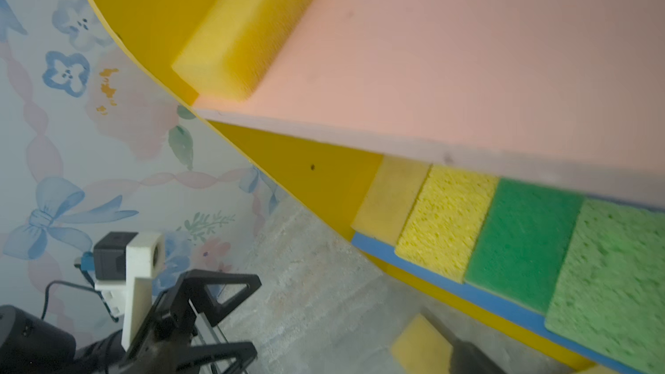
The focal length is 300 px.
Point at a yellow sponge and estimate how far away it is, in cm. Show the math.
Location: (440, 234)
Endpoints: (414, 206), (479, 230)
Size in the image = sqrt((479 - 414)^2 + (230 - 206)^2) = 69 px
Actual size: about 7.3 cm
Depth = focal length * actual size / size in the image = 300 * 7.3 / 69 = 31.7 cm
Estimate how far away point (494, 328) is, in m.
0.394
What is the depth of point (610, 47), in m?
0.079
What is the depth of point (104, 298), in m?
0.259
